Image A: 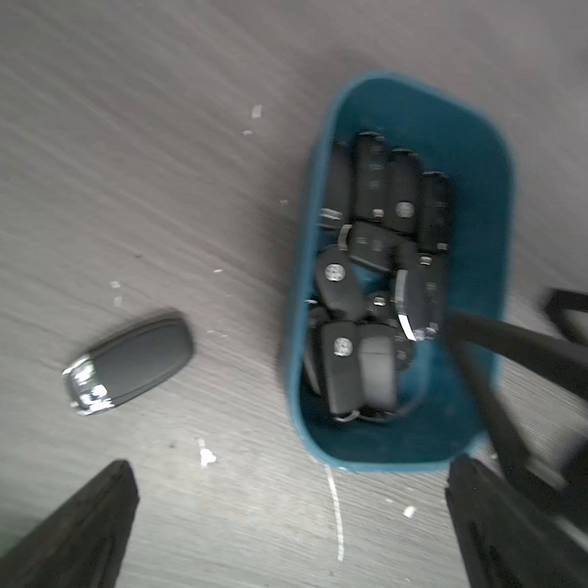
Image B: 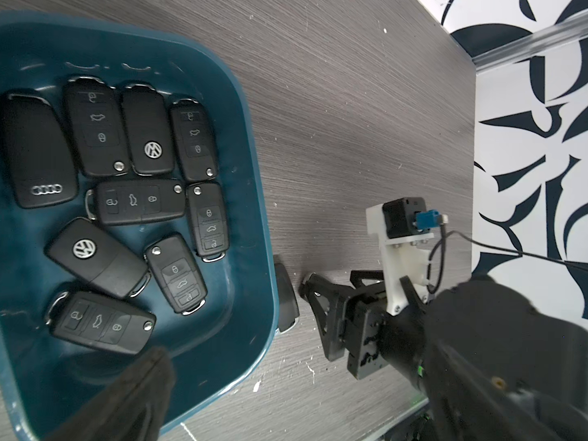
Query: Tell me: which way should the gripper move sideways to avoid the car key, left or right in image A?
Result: left
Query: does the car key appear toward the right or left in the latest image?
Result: left
